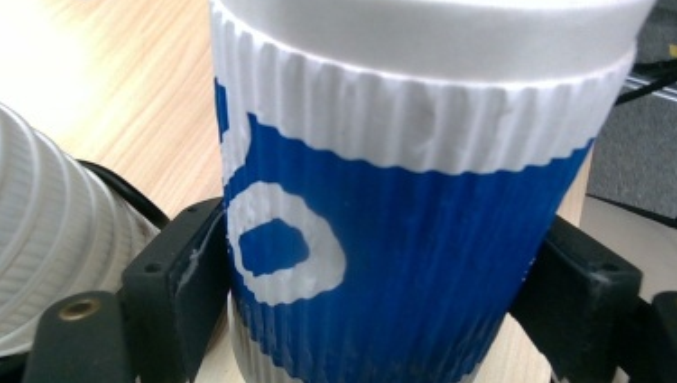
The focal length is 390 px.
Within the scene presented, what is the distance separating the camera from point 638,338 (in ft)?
0.22

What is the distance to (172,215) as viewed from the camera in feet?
0.97

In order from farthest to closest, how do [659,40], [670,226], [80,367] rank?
[659,40], [670,226], [80,367]

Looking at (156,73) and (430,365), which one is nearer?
(430,365)

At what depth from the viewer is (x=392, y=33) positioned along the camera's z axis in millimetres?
41

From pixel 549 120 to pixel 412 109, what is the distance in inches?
0.68

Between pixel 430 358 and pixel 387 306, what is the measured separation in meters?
0.02

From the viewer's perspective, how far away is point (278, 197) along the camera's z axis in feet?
0.19

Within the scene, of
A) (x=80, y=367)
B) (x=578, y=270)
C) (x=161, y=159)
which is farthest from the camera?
(x=161, y=159)

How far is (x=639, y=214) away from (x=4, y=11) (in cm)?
71.8

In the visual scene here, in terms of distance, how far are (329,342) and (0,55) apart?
17.91 inches

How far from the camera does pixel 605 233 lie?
0.40 metres

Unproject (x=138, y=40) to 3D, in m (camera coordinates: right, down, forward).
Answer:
(-0.192, -0.145, 0.369)

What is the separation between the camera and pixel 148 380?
6.9cm

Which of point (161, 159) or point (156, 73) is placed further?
point (156, 73)

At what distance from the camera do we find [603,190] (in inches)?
42.34

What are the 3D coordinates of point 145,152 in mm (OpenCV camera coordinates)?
(-161, -32, 319)

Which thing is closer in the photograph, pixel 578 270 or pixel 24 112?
pixel 578 270

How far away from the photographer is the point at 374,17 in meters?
0.04

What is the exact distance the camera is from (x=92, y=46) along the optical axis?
36.4 centimetres

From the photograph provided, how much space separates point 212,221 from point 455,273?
0.05m

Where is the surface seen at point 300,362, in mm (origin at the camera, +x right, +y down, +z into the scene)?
(-7, 32, 72)
